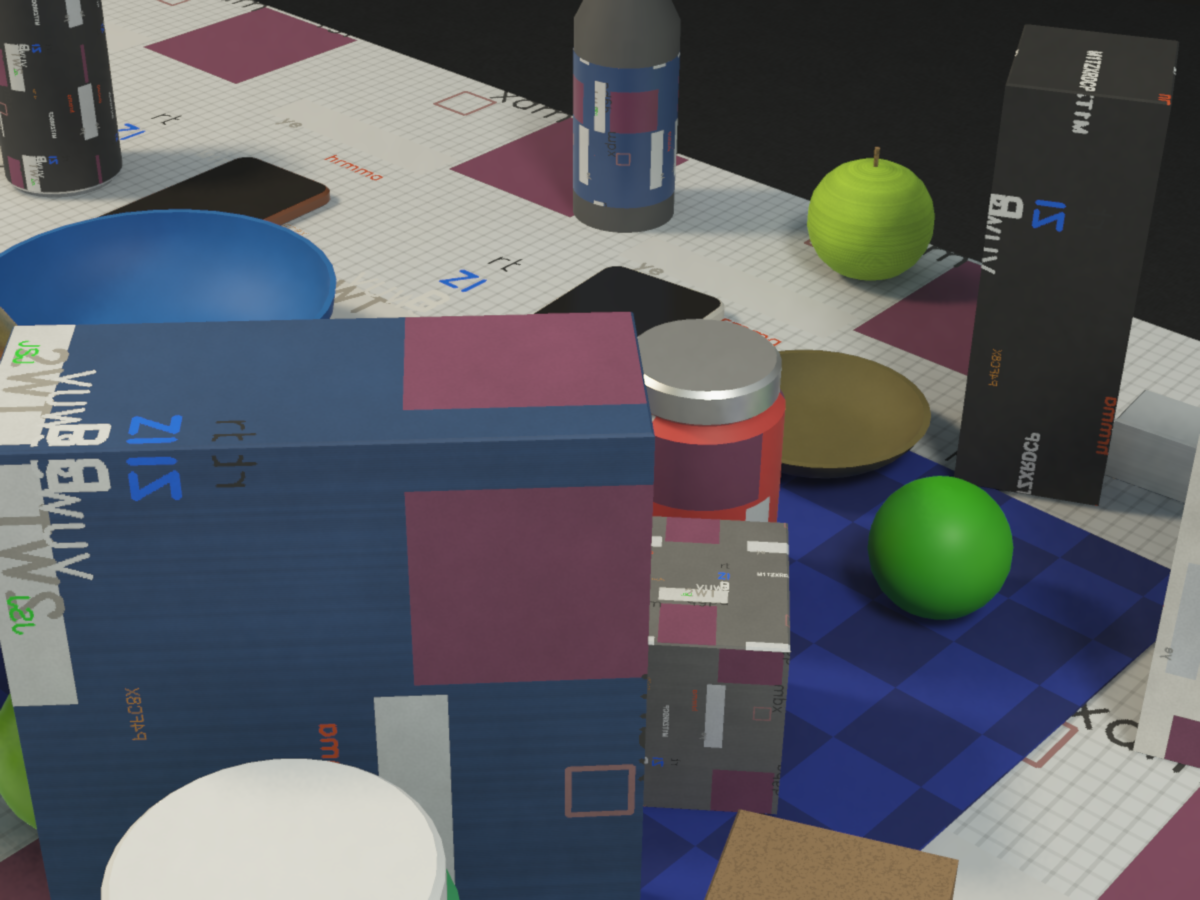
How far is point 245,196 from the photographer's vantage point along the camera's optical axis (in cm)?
108.7

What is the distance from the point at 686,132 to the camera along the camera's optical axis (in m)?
2.778

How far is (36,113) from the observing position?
3.512 ft

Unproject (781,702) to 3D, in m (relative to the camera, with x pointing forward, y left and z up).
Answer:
(0.656, -0.061, -0.085)

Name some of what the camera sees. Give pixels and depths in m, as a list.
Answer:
- ball [940, 547]: 0.744 m

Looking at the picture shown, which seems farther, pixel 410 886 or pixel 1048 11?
pixel 1048 11

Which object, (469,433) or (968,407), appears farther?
(968,407)

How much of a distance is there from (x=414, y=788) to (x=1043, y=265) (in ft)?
1.267

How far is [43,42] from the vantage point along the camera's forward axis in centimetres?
104.9

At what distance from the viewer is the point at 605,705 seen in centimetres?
52.9

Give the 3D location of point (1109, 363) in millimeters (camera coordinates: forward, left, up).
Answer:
(812, -212, 36)

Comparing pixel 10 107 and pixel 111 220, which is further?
pixel 10 107

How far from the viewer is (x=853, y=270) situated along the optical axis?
3.306ft

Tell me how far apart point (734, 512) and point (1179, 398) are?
0.982ft

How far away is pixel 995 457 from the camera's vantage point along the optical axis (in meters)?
0.850

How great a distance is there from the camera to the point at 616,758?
0.539m

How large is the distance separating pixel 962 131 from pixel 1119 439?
200.8 centimetres

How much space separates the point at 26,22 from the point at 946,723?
0.632 m
